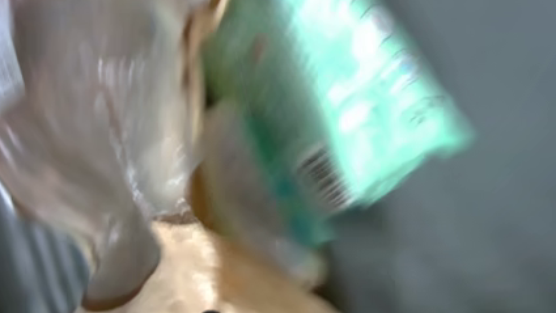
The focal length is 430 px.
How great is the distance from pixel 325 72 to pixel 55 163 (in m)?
0.109

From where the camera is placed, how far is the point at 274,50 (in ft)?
0.548

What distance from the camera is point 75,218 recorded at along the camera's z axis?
18.1 cm

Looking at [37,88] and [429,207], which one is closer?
[37,88]

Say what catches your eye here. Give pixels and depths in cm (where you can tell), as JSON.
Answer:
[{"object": "green packet", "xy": [331, 67], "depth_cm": 16.6}, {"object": "beige pouch", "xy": [199, 303]}]

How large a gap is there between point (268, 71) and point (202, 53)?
2.6cm

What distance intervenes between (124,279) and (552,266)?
0.616 ft

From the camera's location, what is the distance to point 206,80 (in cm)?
17.3

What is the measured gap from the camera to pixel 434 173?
0.188 m

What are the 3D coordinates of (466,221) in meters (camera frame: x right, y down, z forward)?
(0.088, 0.030, 0.188)

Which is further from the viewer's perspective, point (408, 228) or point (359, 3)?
point (408, 228)

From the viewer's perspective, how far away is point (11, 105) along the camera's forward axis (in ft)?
0.542

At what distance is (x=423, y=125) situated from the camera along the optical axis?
6.55 inches

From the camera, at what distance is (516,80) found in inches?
7.03

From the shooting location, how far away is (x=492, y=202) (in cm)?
18.6

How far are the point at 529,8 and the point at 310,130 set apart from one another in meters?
0.107

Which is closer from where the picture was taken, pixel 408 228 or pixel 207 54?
pixel 207 54

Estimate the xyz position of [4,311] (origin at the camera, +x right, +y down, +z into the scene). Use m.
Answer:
(-0.134, 0.076, 0.216)
